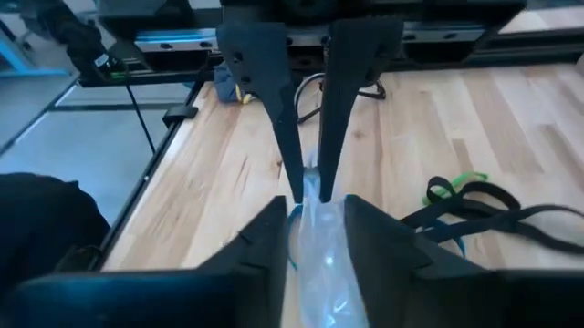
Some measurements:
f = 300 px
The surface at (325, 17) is 0.24m above the table.
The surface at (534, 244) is 0.00m above the table.
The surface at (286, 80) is 0.22m above the table.
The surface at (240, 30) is 0.24m above the table.
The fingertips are 0.20m off the table.
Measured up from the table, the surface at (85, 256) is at 0.02m.
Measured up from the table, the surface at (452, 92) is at 0.00m.
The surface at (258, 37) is 0.24m above the table.
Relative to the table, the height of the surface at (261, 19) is 0.24m.
